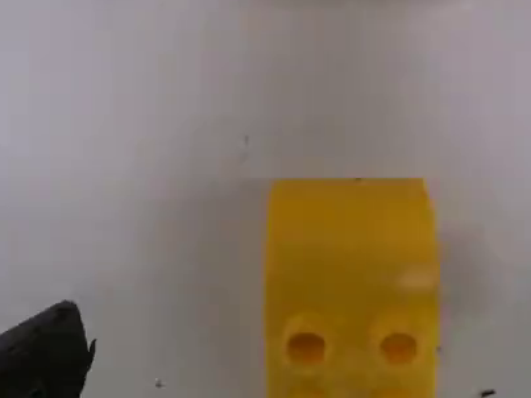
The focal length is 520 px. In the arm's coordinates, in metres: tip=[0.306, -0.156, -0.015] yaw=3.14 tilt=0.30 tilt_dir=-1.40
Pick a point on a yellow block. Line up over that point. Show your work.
Yellow block: at (351, 274)
Where the gripper would land: (338, 327)
Offset right in the picture ≈ 0.003 m
Offset up in the picture ≈ 0.015 m
Picture right, in the arm's axes = (cos(yaw), sin(yaw)) = (cos(3.14), sin(3.14)) = (-1.000, 0.002)
Picture up, in the arm's axes = (-sin(yaw), cos(yaw)) = (-0.002, -1.000)
Move = offset right × picture right + offset up × picture up = 0.003 × (-1.000, 0.002) + 0.015 × (-0.002, -1.000) = (-0.003, -0.015) m
New position = tip + move = (0.306, -0.156) + (-0.003, -0.015) = (0.303, -0.171) m
Length of the move = √((-0.003)² + (-0.015)²) = 0.015 m
Lined up before moving (within 0.02 m)? 0.015 < 0.02, so yes
